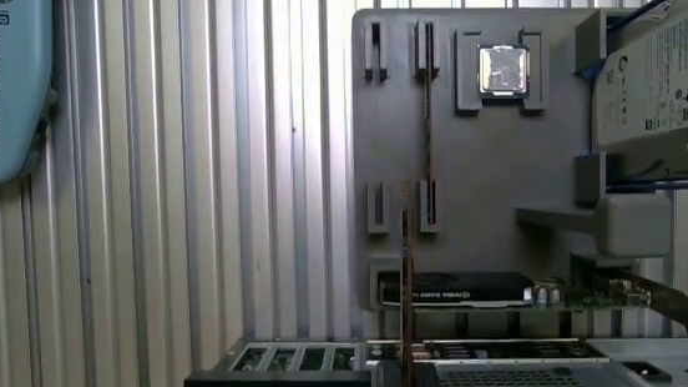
Project the centers of the graphics card at (470, 289) and the pale blue pendant onto the image's horizontal axis. Which end of the resulting interval, right or left, comes from the graphics card at (470, 289)?
right

If you extend the line from the processor chip at (504, 69) through the pale blue pendant beyond the pale blue pendant, does it keep heading left or right horizontally?
left

Which half of the photo would a careless crop have to discard to lose the processor chip at (504, 69), right or left?
right

